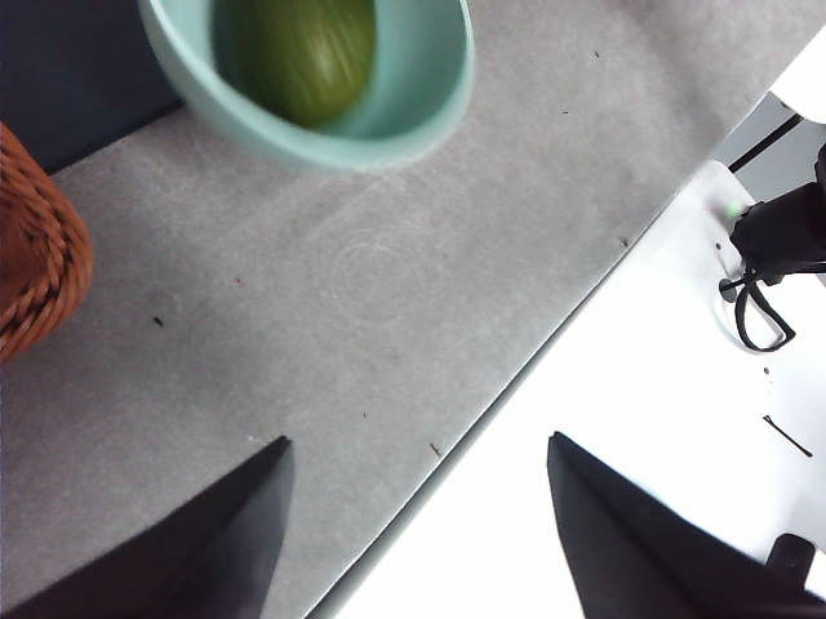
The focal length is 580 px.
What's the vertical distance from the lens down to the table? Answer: The camera is at 30.5 centimetres.
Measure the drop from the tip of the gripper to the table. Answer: The tips are 19.1 centimetres up.
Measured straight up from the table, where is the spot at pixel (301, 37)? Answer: It's 9.4 centimetres up.
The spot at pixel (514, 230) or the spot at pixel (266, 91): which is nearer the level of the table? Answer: The spot at pixel (514, 230) is lower.
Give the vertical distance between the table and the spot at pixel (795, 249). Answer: It's 4.6 centimetres up.
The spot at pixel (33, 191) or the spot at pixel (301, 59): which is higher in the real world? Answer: The spot at pixel (301, 59) is higher.
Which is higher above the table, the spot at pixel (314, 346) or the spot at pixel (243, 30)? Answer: It's the spot at pixel (243, 30).
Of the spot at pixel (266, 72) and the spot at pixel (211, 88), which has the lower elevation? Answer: It's the spot at pixel (266, 72).
